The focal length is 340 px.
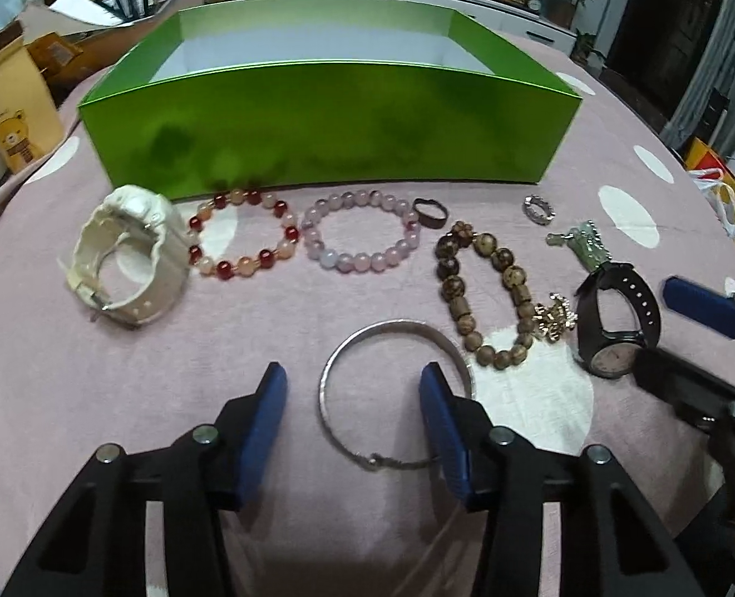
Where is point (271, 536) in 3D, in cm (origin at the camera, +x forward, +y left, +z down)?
(9.7, 3.3, 8.6)

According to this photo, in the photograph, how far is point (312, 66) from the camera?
0.12 metres

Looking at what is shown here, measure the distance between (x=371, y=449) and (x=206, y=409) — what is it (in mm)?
65

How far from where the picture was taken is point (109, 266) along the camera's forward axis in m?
0.14

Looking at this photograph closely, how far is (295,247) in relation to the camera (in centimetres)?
16.1

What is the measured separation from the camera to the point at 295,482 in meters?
0.11

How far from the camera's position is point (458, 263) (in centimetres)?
15.7

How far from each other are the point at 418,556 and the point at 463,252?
0.471ft

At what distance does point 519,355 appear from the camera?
14.0cm

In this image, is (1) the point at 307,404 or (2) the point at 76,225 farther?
(2) the point at 76,225

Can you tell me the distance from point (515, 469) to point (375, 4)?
36.3cm

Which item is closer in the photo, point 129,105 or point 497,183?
point 129,105

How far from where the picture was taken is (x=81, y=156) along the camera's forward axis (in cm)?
18.5

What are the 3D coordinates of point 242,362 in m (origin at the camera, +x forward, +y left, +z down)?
(0.130, 0.050, 0.026)

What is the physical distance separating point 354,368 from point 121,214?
0.12 metres

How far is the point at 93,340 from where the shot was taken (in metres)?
0.12

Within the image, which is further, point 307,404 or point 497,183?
point 497,183

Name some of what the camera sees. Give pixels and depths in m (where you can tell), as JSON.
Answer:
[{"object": "open green box", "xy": [329, 131], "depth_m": 0.153}, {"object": "green pendant", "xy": [589, 250], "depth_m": 0.176}, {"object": "white watch", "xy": [130, 257], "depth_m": 0.147}, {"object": "wooden bead bracelet", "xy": [454, 286]}, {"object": "silver ring", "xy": [538, 208]}, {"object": "pink bead bracelet", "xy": [353, 263]}]
